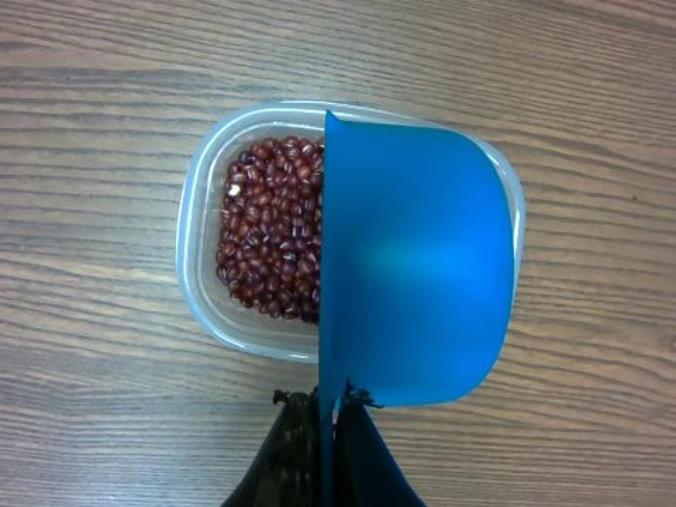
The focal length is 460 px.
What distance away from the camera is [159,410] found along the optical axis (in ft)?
0.907

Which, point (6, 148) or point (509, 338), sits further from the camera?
point (509, 338)

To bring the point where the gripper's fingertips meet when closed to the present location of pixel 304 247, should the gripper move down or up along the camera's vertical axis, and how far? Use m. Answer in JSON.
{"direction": "up", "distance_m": 0.038}

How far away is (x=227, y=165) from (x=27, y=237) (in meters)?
0.134

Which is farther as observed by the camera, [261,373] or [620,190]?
[620,190]

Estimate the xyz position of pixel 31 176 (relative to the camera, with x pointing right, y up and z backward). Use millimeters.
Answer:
(-174, 44, -256)

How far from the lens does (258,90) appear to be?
269 mm

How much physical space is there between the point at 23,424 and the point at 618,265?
39.0 centimetres

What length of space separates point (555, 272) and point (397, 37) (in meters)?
0.182

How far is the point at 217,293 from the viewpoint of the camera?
23.1 cm

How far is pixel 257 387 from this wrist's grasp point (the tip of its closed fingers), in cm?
20.1

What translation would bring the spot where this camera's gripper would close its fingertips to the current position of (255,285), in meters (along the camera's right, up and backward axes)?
(-0.041, 0.018, -0.136)

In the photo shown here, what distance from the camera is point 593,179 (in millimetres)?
301

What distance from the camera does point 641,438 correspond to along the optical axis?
32.2cm

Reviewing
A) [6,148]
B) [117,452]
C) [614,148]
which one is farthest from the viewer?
[614,148]

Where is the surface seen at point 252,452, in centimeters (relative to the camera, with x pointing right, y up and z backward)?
(-5.4, -12.5, -28.7)

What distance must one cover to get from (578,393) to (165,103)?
0.326 metres

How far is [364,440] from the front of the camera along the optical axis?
0.234ft

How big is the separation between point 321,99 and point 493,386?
0.216 m

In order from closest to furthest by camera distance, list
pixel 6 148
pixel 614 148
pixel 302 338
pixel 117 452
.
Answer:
pixel 302 338 < pixel 6 148 < pixel 117 452 < pixel 614 148

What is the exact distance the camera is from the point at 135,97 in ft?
0.853

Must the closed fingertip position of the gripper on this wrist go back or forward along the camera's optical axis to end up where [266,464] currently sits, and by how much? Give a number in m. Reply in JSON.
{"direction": "back", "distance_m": 0.031}

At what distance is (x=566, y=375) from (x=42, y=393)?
0.333m

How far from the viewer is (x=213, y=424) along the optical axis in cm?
28.2

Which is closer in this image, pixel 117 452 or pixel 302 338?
pixel 302 338

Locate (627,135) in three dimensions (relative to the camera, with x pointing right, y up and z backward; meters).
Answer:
(0.192, 0.078, -0.301)

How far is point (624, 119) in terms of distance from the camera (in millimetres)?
300
